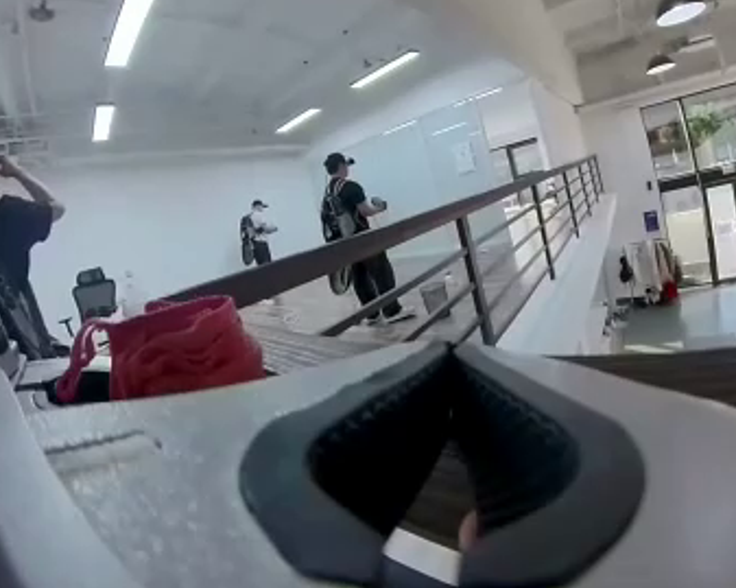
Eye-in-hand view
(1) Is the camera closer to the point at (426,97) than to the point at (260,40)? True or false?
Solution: false
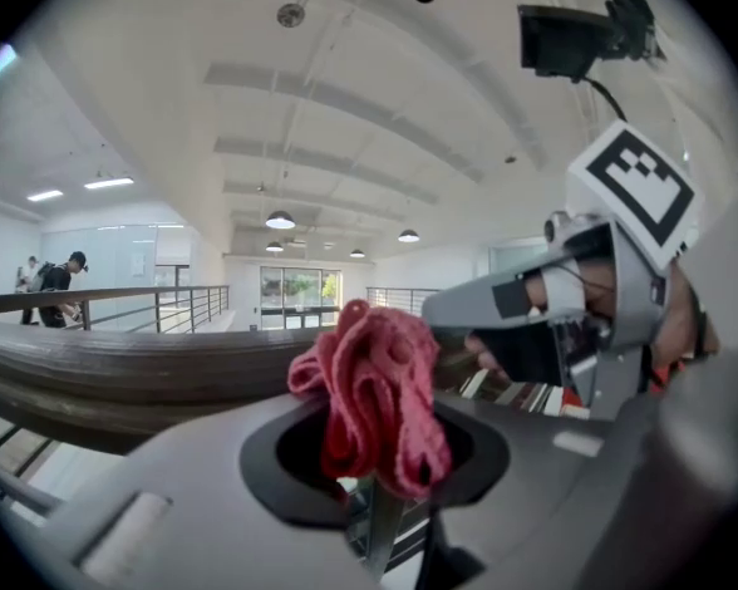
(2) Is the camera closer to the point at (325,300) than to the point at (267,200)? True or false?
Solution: false
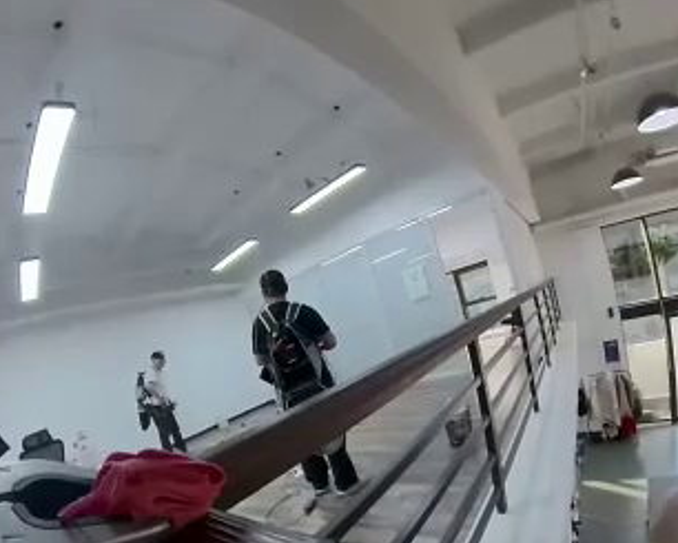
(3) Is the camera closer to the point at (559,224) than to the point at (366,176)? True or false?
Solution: false
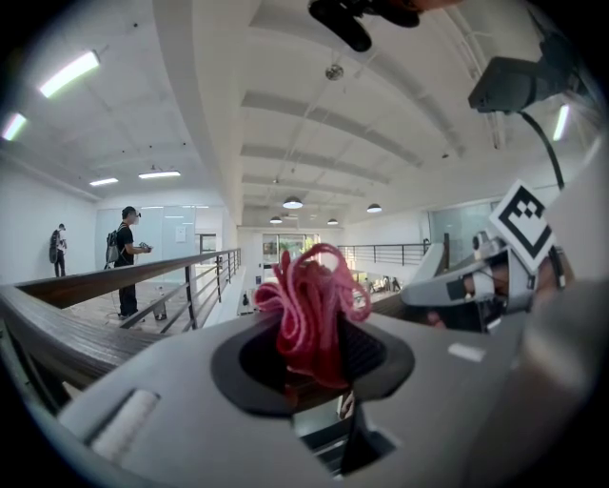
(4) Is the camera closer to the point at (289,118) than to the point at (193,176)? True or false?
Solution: true
